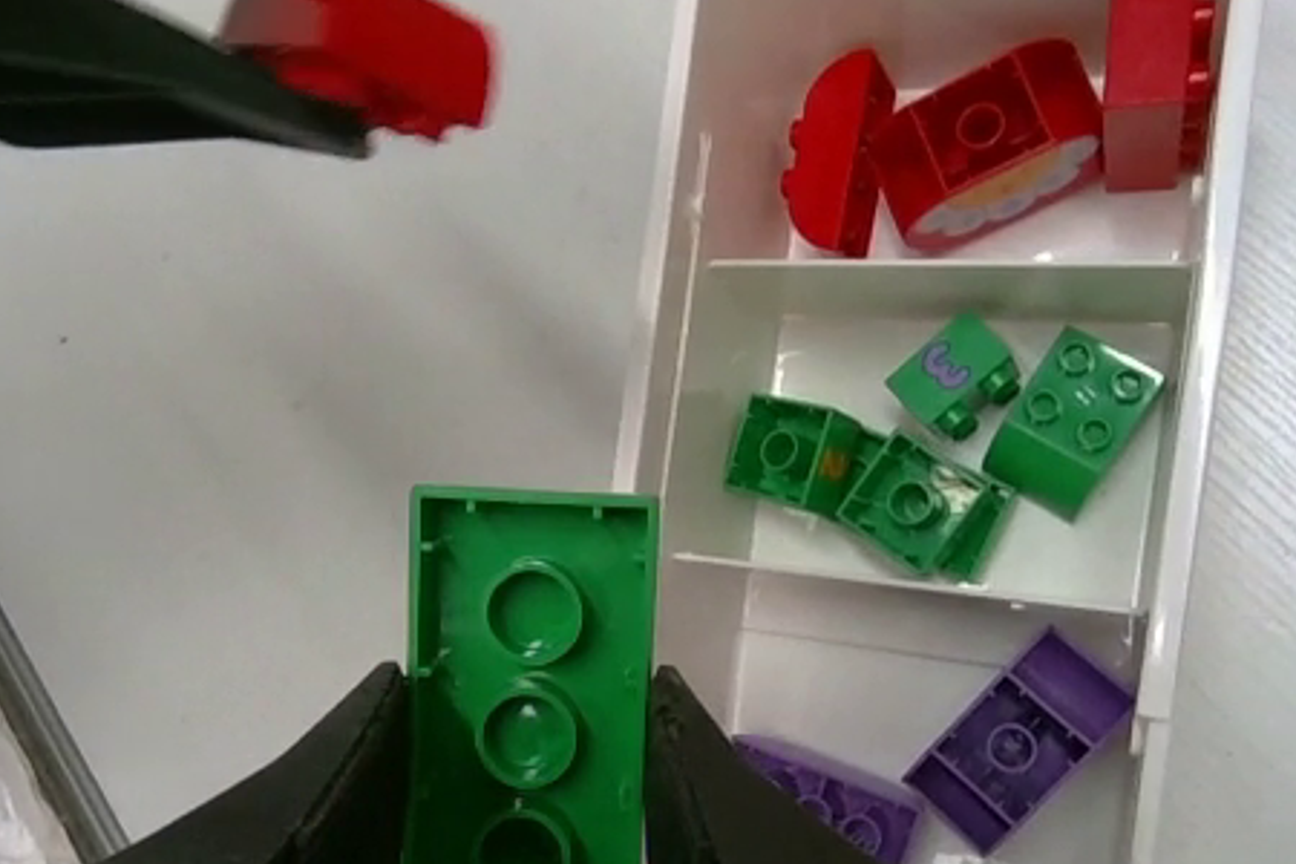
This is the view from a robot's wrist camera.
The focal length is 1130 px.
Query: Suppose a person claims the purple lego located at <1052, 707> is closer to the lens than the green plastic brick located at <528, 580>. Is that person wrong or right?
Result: wrong
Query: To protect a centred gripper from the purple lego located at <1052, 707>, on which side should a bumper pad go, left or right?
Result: right
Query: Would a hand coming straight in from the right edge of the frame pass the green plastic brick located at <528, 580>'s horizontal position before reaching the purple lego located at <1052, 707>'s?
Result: no
